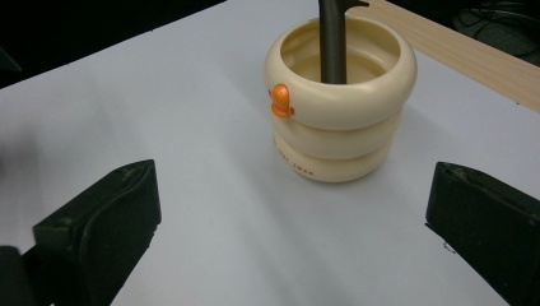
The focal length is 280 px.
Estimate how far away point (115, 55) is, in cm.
39.3
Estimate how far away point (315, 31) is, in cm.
21.0
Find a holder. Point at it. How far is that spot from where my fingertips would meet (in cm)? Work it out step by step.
Where the fingertips would meet: at (291, 168), depth ≈ 11.2 cm
Holder: at (338, 106), depth ≈ 16.1 cm
Forward = object depth - fingertip depth = 16.1 - 11.2 = 4.9 cm
Right of the fingertips ≈ 3.1 cm
Down from the fingertips ≈ -3.3 cm
Distance = √(forward² + right² + down²) = √(4.9² + 3.1² + (-3.3)²) = 6.7 cm
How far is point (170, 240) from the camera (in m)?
0.220
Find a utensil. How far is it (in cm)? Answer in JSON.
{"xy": [331, 38], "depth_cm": 18.5}
